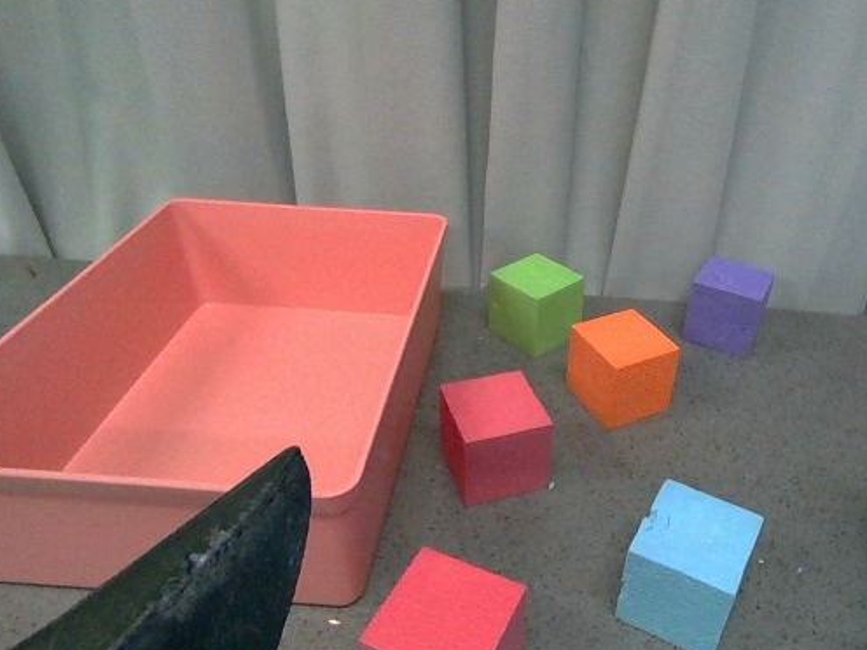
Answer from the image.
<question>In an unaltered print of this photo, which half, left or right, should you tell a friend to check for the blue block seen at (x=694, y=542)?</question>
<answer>right</answer>
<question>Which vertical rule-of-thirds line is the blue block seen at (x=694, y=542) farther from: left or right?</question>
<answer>left</answer>
